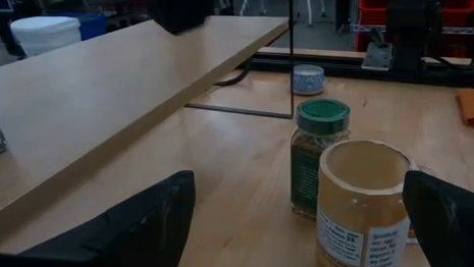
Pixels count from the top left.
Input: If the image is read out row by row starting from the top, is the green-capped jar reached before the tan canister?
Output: yes
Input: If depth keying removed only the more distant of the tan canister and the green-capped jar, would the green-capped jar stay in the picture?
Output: no
